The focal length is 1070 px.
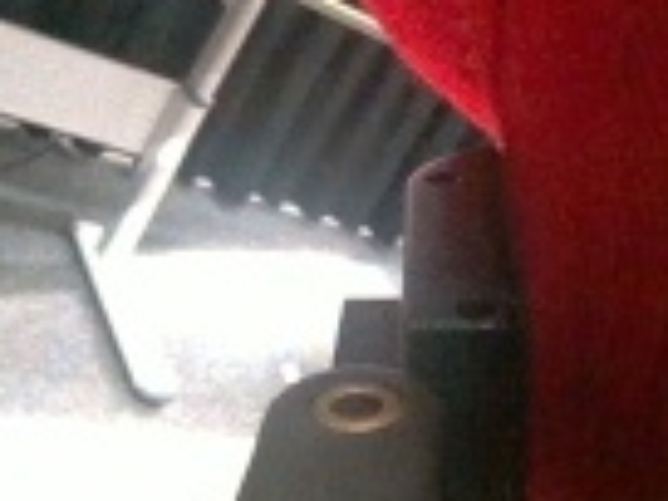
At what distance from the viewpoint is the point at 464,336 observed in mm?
87

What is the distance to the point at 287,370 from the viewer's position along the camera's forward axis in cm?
195.9

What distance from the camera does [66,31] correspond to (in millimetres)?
1902

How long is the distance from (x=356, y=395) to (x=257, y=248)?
2285 mm

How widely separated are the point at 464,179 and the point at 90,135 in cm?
173.8

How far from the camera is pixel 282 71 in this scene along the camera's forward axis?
2.331 metres

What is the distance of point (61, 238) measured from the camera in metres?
1.940

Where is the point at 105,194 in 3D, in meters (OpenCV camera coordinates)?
(-0.443, -0.114, 2.148)

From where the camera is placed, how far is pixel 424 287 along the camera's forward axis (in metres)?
0.092

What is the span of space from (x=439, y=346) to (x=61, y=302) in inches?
68.30

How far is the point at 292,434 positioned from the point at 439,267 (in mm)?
25

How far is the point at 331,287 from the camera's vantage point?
7.800 ft

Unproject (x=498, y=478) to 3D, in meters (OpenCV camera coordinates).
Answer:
(0.014, 0.019, 0.091)

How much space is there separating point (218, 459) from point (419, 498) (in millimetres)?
571

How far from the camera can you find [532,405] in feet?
0.286

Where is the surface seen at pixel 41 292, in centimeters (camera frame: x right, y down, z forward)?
(-46.3, 6.5, 176.4)

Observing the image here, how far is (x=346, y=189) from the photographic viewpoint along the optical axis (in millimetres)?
2605
